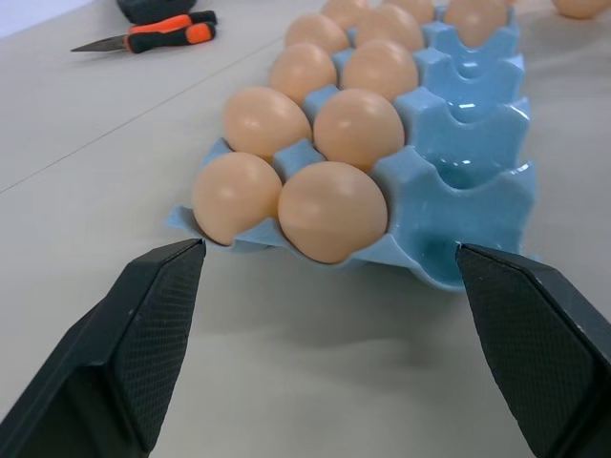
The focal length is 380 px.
(1) For this image, determine the depth of point <331, 41>. I need it in mm. Just the number.
Solution: 240
(2) Depth to point <454, 218>, please. I need it in mm. Just the number.
Solution: 147
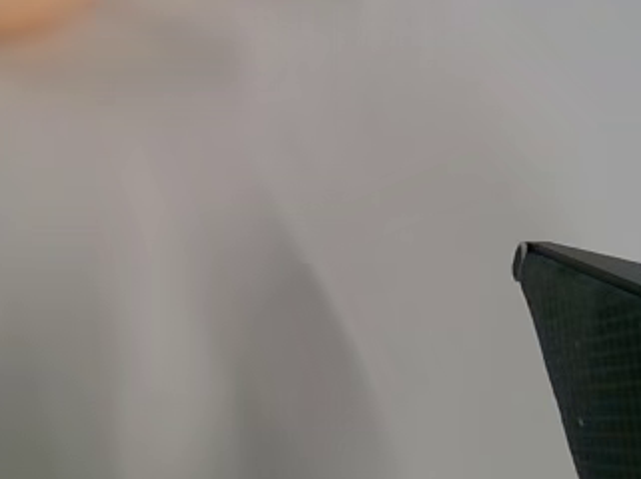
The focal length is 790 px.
(3) For this image, determine the depth of point <156, 366>. I need it in mm. Just the number.
Solution: 133
(4) Depth to point <0, 76>, please. I need it in mm. Just the number.
Solution: 177
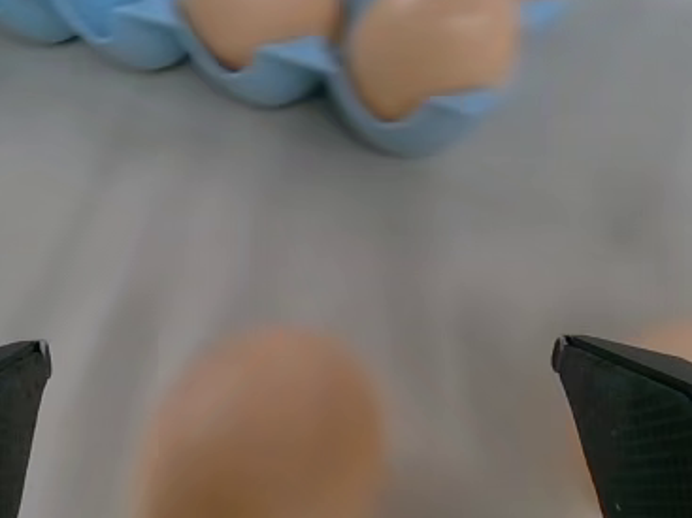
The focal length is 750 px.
(5) For this image, determine the depth of point <108, 262>. I need it in mm. Just the number.
Solution: 190
(6) Depth to point <174, 10>, please. I need it in mm. Just the number.
Solution: 211
